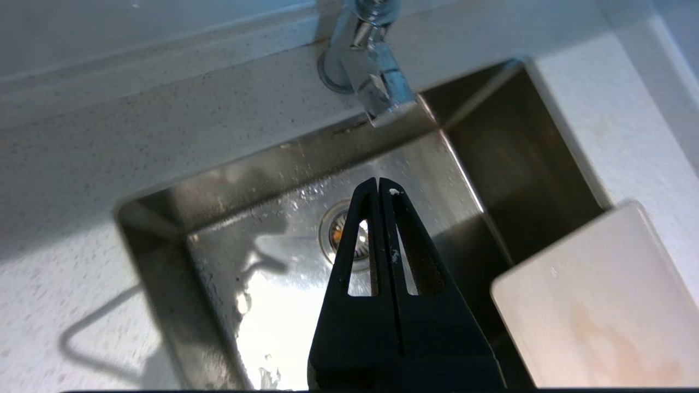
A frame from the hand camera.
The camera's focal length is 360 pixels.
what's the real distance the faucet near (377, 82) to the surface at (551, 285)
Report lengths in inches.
Around 10.8 in, point to point.
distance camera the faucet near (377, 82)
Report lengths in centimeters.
Around 26.3 cm.
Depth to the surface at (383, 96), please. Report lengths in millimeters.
About 265 mm.
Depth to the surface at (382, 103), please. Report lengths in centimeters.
26.9 cm or so.
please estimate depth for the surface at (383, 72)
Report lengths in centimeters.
I'd say 26.3 cm.
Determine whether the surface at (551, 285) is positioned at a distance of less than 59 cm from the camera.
yes
